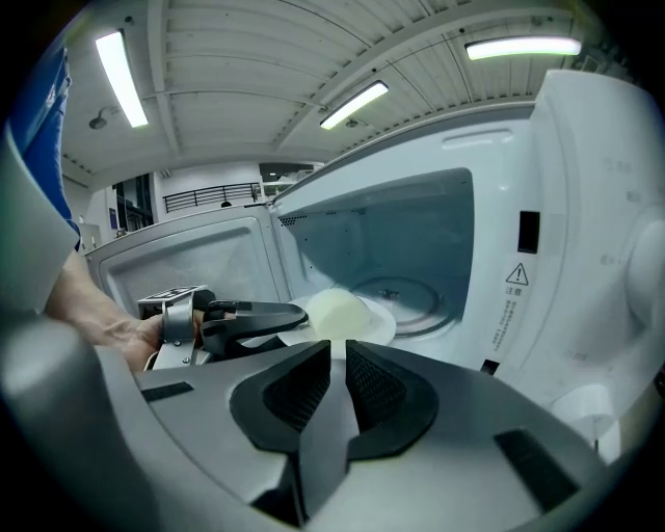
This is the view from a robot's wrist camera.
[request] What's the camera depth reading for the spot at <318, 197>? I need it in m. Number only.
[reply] 0.161
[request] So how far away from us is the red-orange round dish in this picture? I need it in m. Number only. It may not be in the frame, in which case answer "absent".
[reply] absent
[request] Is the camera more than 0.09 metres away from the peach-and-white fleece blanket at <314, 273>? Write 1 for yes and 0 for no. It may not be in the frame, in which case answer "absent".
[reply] absent
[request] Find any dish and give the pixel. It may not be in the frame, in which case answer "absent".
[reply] <380, 327>
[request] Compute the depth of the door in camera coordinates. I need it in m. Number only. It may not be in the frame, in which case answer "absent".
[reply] 0.197
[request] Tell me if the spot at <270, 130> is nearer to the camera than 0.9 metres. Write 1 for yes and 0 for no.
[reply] 0
